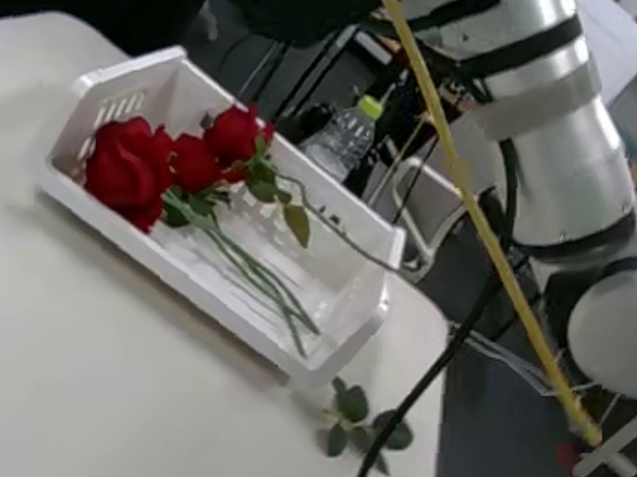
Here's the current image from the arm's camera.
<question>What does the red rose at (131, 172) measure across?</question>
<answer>about 7.7 centimeters</answer>
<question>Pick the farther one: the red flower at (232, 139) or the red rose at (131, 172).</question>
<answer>the red flower</answer>
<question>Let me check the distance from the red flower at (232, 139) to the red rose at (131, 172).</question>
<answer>about 16.2 centimeters</answer>
